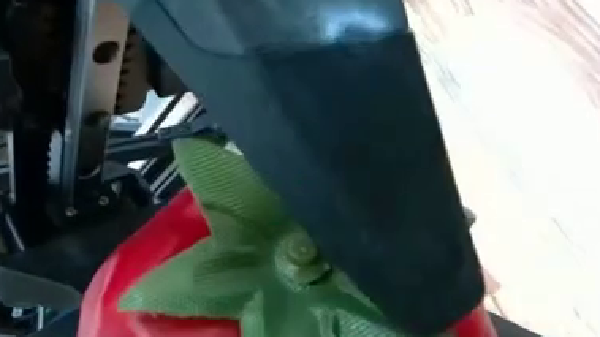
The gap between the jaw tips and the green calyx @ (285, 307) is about 5 centimeters.
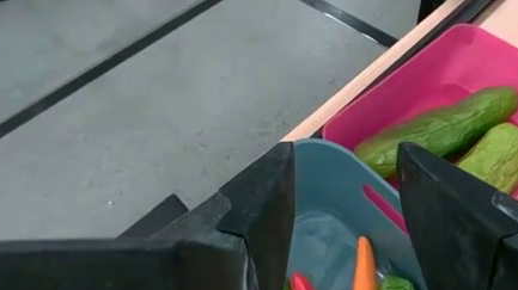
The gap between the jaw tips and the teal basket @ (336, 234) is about 20 centimeters.
